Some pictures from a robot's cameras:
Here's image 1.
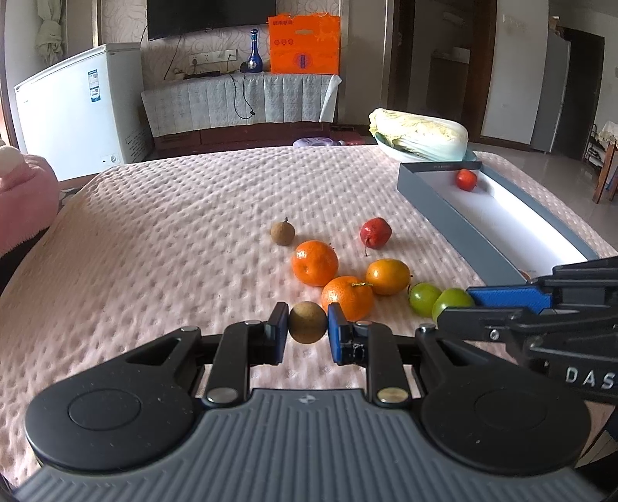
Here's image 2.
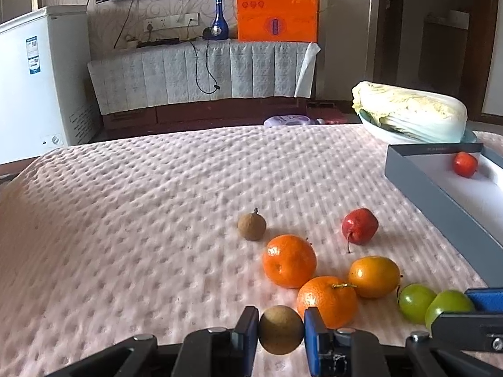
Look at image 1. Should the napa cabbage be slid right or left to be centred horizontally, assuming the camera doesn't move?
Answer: Left.
